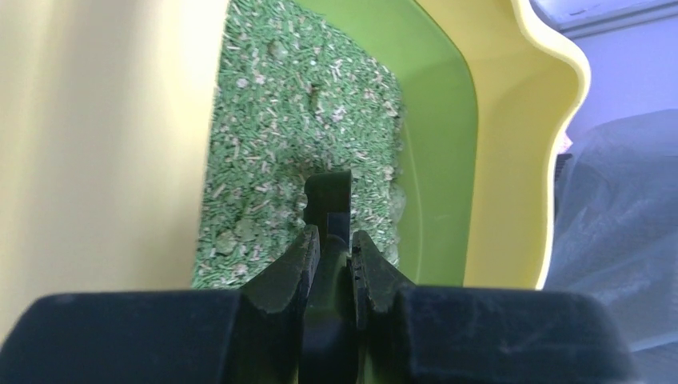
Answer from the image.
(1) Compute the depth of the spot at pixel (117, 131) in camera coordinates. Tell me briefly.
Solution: The spot at pixel (117, 131) sits 59 mm from the camera.
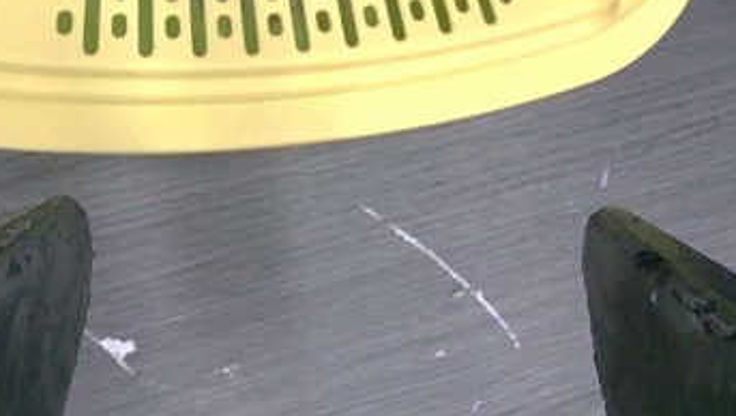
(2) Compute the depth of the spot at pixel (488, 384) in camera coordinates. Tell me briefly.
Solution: The spot at pixel (488, 384) sits 347 mm from the camera.
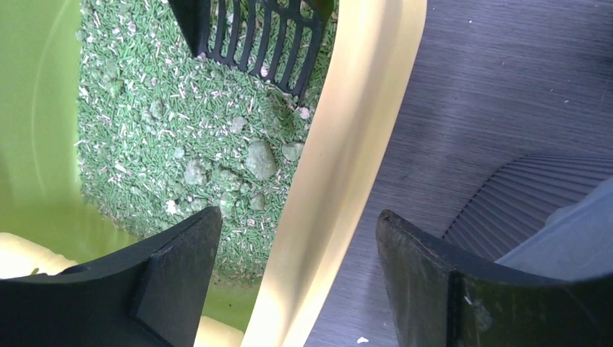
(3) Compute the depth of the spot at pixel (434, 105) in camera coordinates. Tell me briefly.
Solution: The spot at pixel (434, 105) sits 243 mm from the camera.
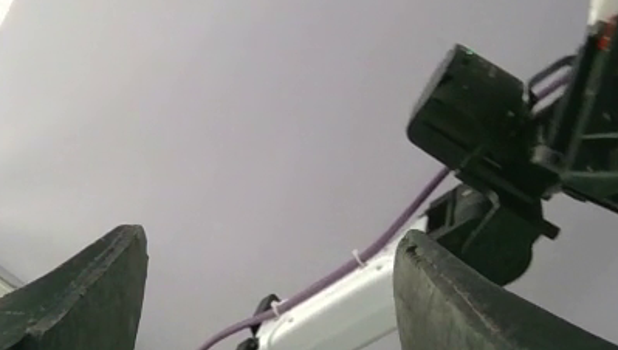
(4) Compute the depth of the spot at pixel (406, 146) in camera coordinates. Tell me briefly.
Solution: The spot at pixel (406, 146) sits 851 mm from the camera.
